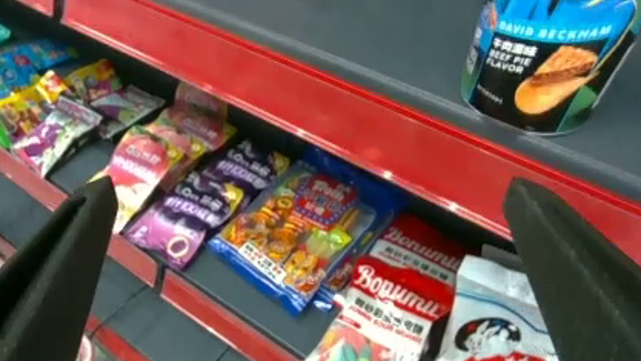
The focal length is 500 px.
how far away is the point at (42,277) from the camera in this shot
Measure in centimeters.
About 8.3 centimeters.

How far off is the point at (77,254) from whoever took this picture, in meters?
About 0.094 meters.

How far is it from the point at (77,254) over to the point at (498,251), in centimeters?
About 67.8 centimeters.

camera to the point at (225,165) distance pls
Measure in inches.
About 31.6 inches.

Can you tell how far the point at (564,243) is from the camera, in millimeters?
About 104 millimeters.

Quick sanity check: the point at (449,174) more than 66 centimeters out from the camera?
No.

